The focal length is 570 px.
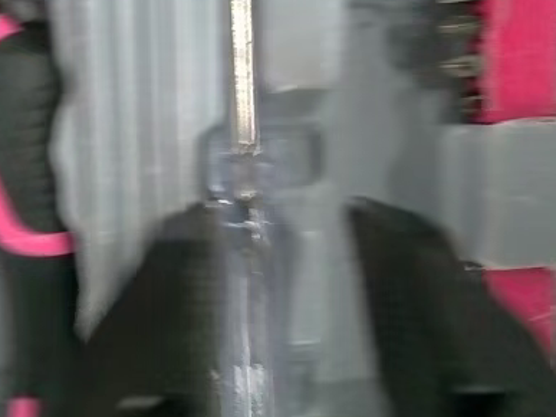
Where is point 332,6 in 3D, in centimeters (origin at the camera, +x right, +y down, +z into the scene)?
(1.0, -3.8, 10.4)

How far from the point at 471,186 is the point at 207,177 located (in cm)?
5.2

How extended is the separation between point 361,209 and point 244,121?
0.027 metres

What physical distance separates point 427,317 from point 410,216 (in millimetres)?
27

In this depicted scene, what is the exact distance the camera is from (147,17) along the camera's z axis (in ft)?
0.311

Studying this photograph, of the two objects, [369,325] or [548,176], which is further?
[548,176]

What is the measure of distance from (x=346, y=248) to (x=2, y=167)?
0.226 feet

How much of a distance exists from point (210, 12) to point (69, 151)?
35 mm

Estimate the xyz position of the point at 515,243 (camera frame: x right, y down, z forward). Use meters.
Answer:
(0.048, 0.007, 0.119)

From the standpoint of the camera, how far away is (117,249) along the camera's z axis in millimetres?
101

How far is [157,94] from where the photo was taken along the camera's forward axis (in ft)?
0.321

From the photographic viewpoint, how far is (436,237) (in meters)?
0.088

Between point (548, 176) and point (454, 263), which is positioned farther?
point (548, 176)

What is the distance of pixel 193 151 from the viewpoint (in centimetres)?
10.3

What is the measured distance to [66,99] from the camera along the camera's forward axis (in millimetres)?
96

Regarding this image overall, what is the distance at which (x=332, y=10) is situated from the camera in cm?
10.5

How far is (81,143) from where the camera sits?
96 millimetres

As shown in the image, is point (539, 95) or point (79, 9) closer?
point (79, 9)

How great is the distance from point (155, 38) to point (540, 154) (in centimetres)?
7.8

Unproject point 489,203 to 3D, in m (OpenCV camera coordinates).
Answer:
(0.041, -0.001, 0.115)

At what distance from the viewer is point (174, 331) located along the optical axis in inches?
2.72
